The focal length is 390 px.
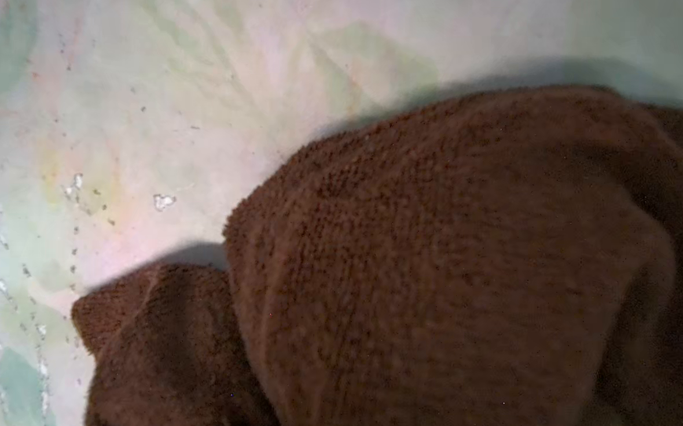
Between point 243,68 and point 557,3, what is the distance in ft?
0.260

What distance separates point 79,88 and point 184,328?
0.078 meters

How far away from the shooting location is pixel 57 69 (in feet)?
0.381

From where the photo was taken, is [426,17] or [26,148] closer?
[426,17]

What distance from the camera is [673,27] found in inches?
3.45

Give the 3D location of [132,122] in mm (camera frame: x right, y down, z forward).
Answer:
(-64, -26, 114)

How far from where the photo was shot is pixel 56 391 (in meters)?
0.136

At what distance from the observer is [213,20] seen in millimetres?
105

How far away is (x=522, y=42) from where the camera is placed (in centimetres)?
9.3

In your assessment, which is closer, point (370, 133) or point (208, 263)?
point (370, 133)

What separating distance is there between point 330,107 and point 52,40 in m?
0.091

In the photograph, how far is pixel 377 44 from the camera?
0.323 feet

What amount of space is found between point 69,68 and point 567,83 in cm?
14.1

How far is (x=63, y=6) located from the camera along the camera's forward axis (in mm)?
113

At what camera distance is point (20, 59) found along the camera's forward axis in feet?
0.387

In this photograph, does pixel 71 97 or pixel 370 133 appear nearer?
pixel 370 133

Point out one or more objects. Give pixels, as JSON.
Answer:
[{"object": "bunched brown cloth", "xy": [459, 282]}]

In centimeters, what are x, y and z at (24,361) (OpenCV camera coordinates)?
(-11.4, 4.9, 13.7)
